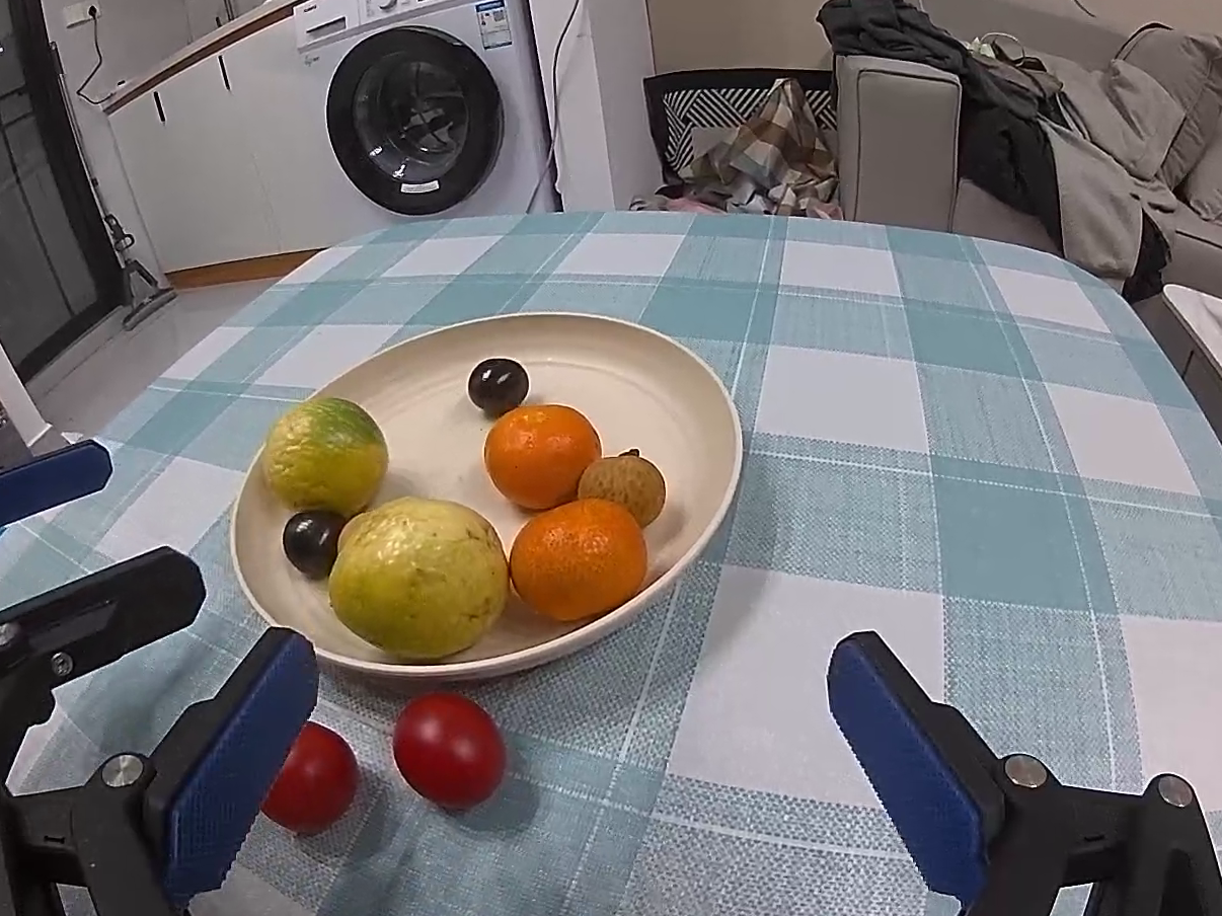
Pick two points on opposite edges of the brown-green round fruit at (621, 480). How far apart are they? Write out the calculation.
True size ~ 2.7 cm
Edge pixels: (589, 466), (665, 501)
Apparent size = sqrt((665 - 589)**2 + (501 - 466)**2) = 84 px
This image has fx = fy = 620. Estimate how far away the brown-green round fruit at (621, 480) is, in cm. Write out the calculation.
Distance = focal length * true size / apparent size = 620 * 2.7 / 84 = 19.9 cm
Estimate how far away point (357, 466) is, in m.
0.22
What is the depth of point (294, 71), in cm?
131.4
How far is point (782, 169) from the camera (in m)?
1.43
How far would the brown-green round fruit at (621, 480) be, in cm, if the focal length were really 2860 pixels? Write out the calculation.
Distance = focal length * true size / apparent size = 2860 * 2.7 / 84 = 91.9 cm
